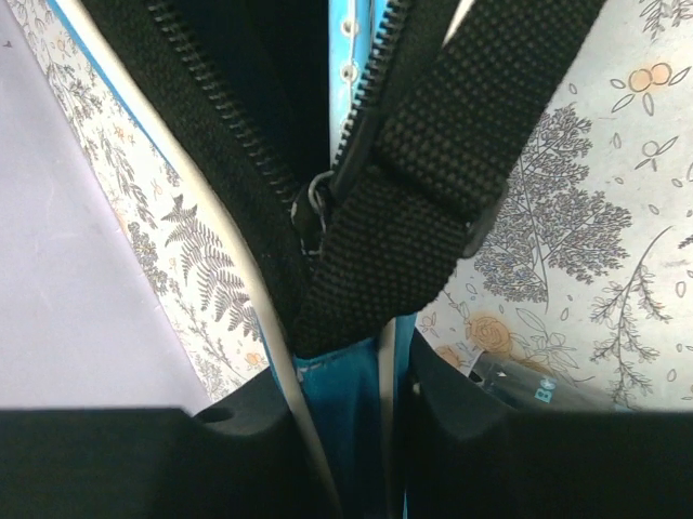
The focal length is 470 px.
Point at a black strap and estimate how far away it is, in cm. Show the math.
Location: (457, 127)
Endpoints: (376, 138), (499, 202)
Size in the image = √((499 - 376)² + (202 - 138)²) = 139 px
Real size ≈ 2.2 cm
Distance = focal length × real size / size in the image = 470 × 2.2 / 139 = 7.4 cm
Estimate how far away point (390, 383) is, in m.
0.088
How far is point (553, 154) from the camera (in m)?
0.240
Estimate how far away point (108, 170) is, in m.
0.456
